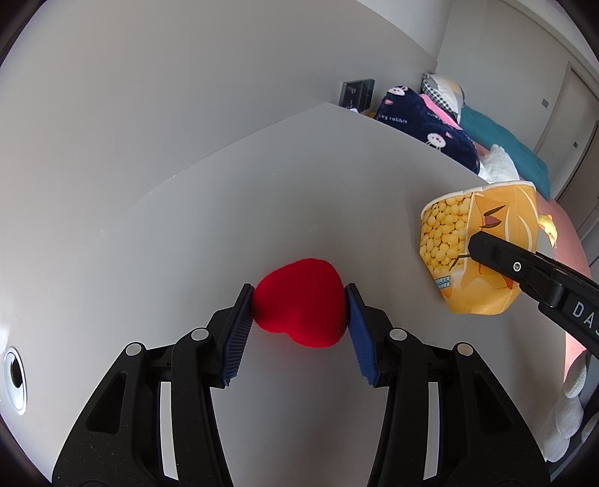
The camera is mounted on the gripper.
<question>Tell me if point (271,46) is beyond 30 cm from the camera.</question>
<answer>No.</answer>
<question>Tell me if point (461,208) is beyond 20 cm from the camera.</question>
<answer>No.</answer>
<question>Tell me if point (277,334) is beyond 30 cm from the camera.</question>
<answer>No.</answer>
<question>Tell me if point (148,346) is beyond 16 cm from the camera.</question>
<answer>No.</answer>
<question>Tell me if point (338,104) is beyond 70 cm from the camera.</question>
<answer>No.</answer>
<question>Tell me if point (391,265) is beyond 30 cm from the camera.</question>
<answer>No.</answer>
